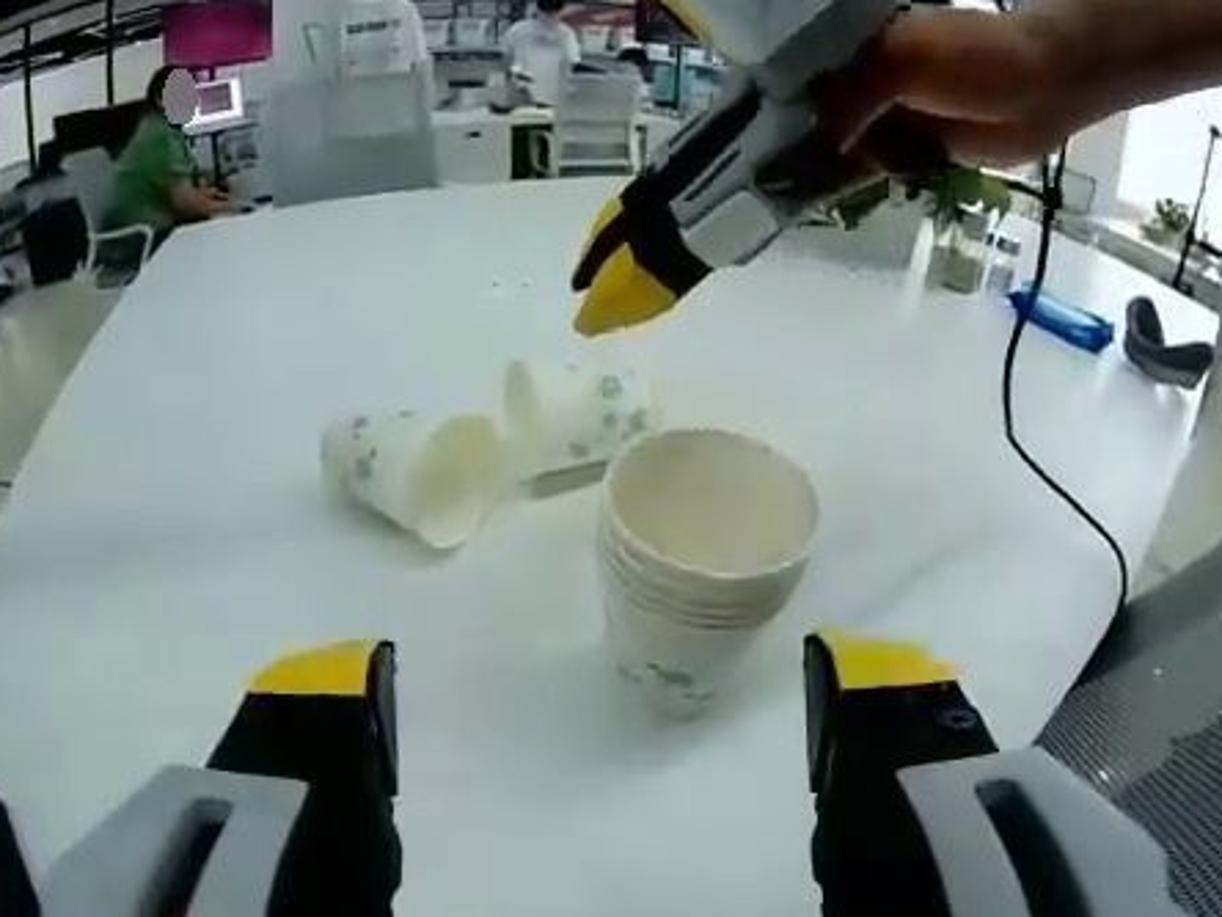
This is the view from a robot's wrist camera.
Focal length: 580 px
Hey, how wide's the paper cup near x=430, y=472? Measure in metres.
Maybe 0.060 m.
